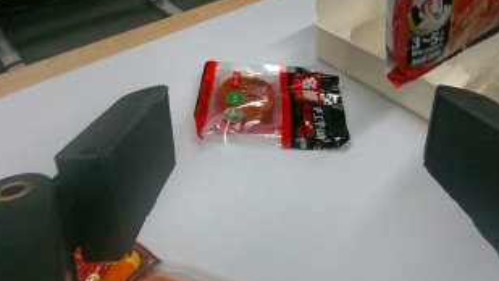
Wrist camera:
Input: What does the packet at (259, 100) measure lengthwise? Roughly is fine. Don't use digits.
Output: fifteen centimetres
